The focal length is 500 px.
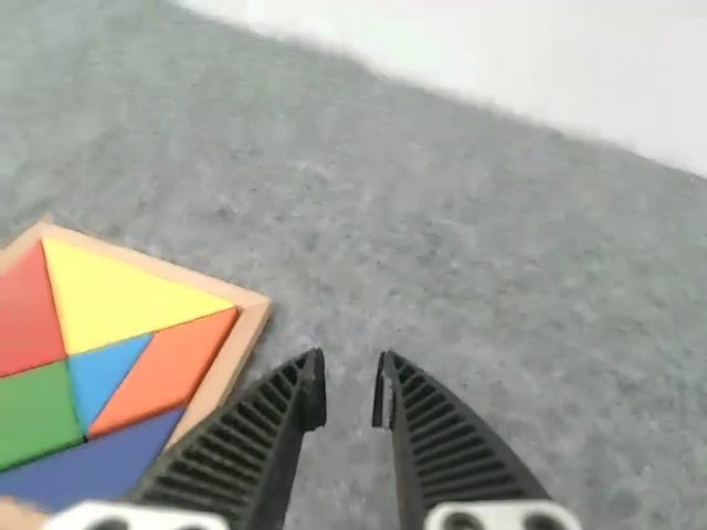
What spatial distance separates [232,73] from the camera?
1.396 feet

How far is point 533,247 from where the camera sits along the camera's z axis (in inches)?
13.06

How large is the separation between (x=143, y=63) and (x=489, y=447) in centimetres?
43.0

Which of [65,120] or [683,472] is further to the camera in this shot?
[65,120]

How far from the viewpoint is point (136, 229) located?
294 millimetres

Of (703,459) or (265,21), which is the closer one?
(703,459)

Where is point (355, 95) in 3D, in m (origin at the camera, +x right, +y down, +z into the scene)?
(0.006, -0.139, 0.426)

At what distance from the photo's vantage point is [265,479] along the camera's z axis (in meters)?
0.09

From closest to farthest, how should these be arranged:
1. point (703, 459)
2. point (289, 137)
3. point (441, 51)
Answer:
point (703, 459) < point (289, 137) < point (441, 51)

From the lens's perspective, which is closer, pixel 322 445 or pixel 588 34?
pixel 322 445

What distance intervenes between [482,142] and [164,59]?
275 millimetres

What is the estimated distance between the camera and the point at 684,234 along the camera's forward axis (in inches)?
14.05

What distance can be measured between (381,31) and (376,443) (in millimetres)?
370

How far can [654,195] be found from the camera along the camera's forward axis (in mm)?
383

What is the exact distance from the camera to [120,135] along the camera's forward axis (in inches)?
14.00

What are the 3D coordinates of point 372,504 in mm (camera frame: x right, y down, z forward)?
(10, 98, 202)

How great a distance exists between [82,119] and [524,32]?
353mm

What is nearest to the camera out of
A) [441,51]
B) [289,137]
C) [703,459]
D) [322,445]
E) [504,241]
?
[322,445]

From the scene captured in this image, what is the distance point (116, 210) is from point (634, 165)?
38.5cm

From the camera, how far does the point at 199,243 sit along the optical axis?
0.29 m

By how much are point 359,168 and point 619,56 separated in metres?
0.23

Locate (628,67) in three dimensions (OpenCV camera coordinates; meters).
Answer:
(0.224, -0.154, 0.403)

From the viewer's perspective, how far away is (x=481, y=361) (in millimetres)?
261
